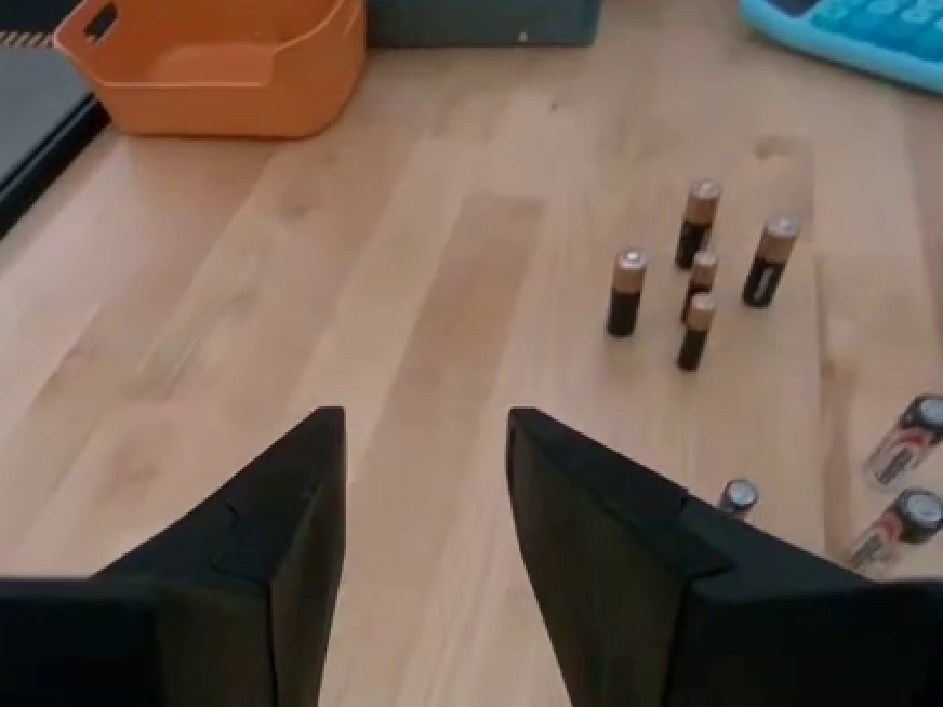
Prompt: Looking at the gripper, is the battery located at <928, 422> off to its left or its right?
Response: Right!

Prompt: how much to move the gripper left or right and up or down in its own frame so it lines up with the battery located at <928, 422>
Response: Shift 0.182 m to the right and 0.058 m down.

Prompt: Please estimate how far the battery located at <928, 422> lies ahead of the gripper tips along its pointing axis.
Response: 0.117 m from the fingertips.

